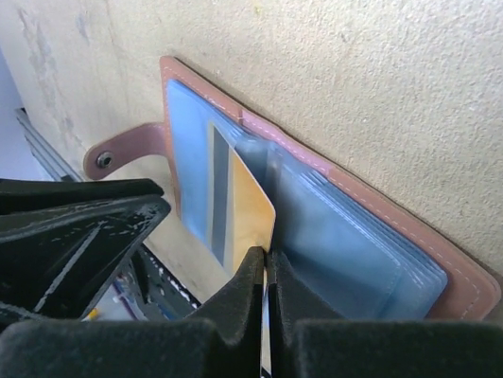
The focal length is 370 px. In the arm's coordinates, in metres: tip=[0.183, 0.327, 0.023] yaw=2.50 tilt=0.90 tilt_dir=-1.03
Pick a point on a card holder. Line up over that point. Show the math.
Card holder: at (472, 294)
Spot straight below the gripper: (290, 240)
Gap right in the image ≈ 0.072 m
Gap up in the image ≈ 0.026 m, after correcting for the viewing angle (in raw pixels, the point is below the landing spot)
Image right, in the arm's axes = (cos(yaw), sin(yaw)) = (cos(2.50), sin(2.50)) = (-0.801, 0.598)
Image up, in the arm's axes = (-sin(yaw), cos(yaw)) = (-0.598, -0.801)
Move = gap right × image right + gap up × image up = 0.072 × (-0.801, 0.598) + 0.026 × (-0.598, -0.801) = (-0.073, 0.022) m
Goal = tip + move = (0.183, 0.327) + (-0.073, 0.022) = (0.110, 0.349) m
Length of the move = √((-0.073)² + 0.022²) = 0.076 m
Lined up before the move (within 0.02 m)? 0.076 ≥ 0.02, so no
